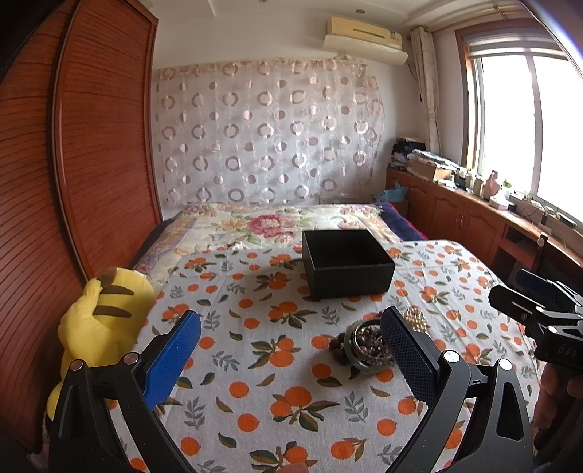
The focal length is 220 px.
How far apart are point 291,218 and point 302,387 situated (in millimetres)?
1169

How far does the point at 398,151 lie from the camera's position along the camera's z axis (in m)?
2.002

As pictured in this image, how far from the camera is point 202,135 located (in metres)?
1.818

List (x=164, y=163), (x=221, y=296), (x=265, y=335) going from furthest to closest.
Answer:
(x=164, y=163), (x=221, y=296), (x=265, y=335)

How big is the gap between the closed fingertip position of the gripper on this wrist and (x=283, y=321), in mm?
173

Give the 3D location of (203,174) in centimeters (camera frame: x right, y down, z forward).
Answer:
(-85.8, -71.6, 199.7)

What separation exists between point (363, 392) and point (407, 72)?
2815 mm

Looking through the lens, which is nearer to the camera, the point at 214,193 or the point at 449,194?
the point at 449,194

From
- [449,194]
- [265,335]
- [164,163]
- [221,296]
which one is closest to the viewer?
[265,335]

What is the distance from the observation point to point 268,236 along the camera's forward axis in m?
1.137

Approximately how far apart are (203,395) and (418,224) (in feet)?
6.673

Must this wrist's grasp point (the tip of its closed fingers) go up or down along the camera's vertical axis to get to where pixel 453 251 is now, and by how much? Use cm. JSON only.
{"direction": "up", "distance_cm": 2.5}

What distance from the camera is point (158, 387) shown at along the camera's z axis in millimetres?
60

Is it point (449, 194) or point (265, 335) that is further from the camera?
point (449, 194)

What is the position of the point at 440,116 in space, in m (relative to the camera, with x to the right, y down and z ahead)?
(1.496, -1.321, 1.584)

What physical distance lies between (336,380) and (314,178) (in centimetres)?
213.8

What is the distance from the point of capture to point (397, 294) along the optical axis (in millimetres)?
330

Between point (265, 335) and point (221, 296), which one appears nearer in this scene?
point (265, 335)

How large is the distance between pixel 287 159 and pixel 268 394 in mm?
2107

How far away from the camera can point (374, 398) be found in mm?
184

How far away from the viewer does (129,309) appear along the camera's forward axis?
40.9 cm

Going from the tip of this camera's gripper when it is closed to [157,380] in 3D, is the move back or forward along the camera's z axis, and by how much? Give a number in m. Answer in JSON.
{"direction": "back", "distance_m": 0.070}

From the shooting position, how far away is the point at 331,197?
2266 mm

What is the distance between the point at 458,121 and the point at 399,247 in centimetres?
197.8

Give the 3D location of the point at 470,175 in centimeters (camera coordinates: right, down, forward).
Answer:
(150.1, -60.8, 135.4)

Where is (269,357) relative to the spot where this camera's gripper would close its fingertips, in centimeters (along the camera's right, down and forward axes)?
(-2.5, 9.4, 11.0)

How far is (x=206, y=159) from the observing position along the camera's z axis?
6.343 feet
